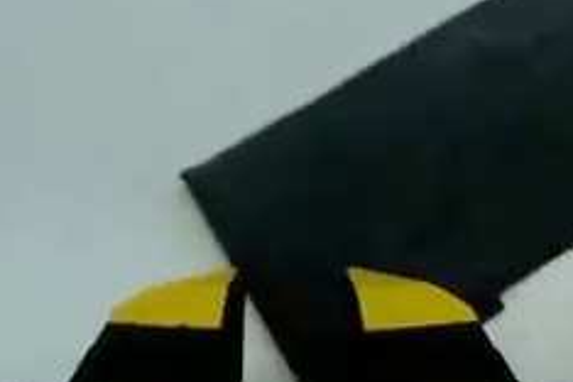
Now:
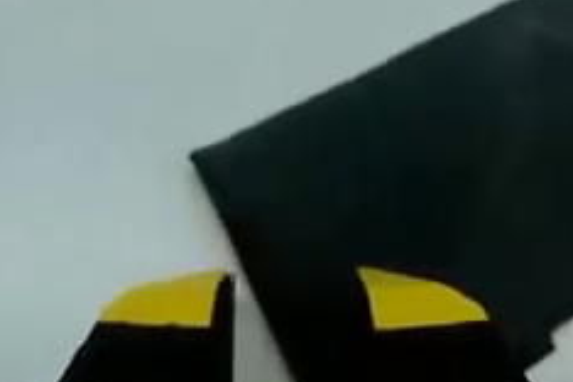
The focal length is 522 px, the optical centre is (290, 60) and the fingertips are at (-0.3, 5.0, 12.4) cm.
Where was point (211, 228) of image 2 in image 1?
[205, 239]
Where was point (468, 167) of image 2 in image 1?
[433, 164]
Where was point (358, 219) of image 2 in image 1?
[340, 219]
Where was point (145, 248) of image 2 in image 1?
[146, 259]
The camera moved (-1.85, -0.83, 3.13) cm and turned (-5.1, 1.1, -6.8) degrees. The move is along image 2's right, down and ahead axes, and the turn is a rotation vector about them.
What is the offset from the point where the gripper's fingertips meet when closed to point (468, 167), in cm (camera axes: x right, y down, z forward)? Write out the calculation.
Same point in image 1: (433, 164)
Lens distortion: too large to triangulate
Estimated depth ≈ 15.8 cm
Right of the camera ≈ 5.7 cm
Down from the camera ≈ 3.4 cm
From the fingertips = (right, down, depth) - fingertips = (5.7, 3.4, 15.8) - (-0.3, 5.0, 12.4) = (6.0, -1.6, 3.4) cm
Between the fingers? no
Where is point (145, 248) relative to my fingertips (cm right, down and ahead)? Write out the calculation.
Same point in image 1: (146, 259)
Lens distortion: significant, but it mostly cancels in the depth
With the camera's turn undone = (146, 259) rotated by (5.1, -1.1, 6.8) degrees = (120, 190)
Disparity in y = 190 - 248 = -58 px
Pixels from centre = 190 - 60 = 130 px
Depth = (focal length · move down - pixels from centre · move ahead) / disparity = (522 · (-0.83) - 130 · 3.13) / (-58) = (-433.26 - 406.9) / (-58) = -840.16 / (-58) = 14.5 cm
Right of the camera ≈ -4.3 cm
Down from the camera ≈ 5.6 cm
From the fingertips = (right, down, depth) - fingertips = (-4.3, 5.6, 14.5) - (-0.3, 5.0, 12.4) = (-4.0, 0.6, 2.1) cm
Between the fingers? no
